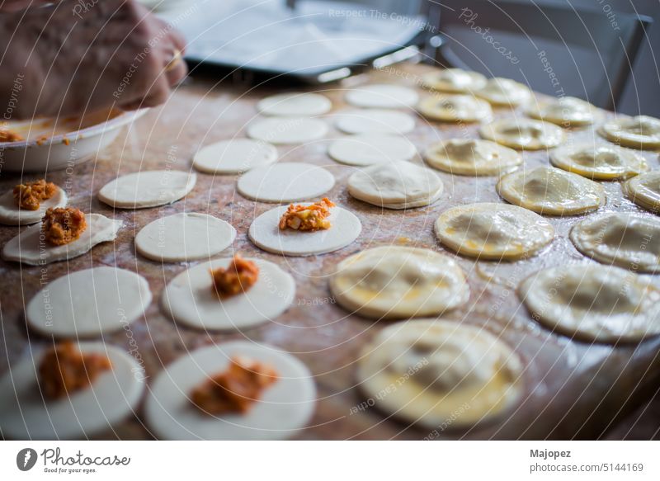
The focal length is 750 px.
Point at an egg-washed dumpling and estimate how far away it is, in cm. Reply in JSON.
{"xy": [440, 374], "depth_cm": 35.8}
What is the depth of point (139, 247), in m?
0.452
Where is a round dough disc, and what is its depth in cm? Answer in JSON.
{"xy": [252, 425], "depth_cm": 34.3}
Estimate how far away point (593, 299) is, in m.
0.403
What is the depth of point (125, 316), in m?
0.395
